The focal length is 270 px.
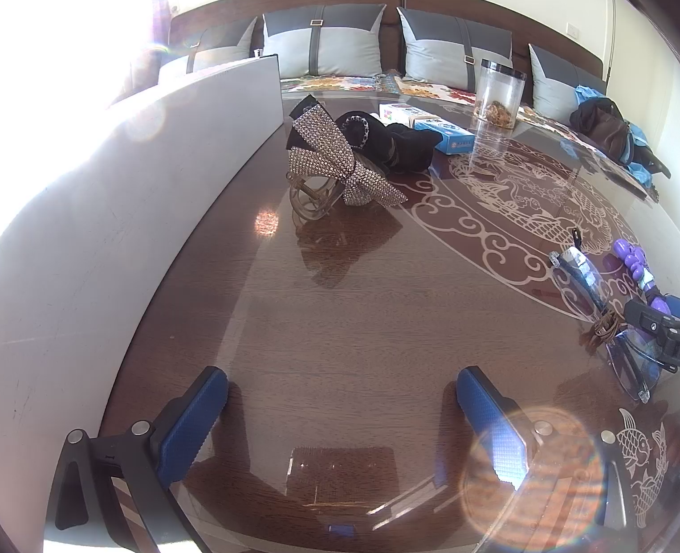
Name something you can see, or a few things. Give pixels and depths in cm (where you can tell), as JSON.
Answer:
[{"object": "wand", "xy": [632, 258]}, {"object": "glasses", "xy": [587, 285]}, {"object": "white box wall", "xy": [124, 196], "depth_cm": 10.6}]

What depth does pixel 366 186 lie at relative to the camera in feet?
0.524

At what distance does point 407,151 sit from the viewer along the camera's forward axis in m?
0.205

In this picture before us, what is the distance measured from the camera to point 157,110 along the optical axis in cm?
11.3

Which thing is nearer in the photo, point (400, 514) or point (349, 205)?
point (400, 514)

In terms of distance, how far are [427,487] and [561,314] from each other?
132 mm

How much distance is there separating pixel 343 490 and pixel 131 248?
156mm

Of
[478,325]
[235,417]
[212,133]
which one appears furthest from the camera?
[212,133]

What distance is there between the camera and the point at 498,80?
31.9cm

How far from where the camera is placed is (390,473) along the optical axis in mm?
87

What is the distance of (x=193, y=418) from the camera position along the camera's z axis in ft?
0.245

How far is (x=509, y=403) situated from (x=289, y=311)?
0.108 meters

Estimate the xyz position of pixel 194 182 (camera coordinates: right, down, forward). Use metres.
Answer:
(-0.105, -0.069, 0.171)

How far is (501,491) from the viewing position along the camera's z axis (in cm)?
7.5

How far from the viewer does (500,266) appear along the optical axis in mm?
157

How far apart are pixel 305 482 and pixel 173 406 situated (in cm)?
5.8

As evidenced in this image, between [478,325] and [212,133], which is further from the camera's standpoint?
[212,133]

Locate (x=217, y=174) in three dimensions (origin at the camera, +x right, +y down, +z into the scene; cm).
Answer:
(-10.1, -8.6, 20.1)
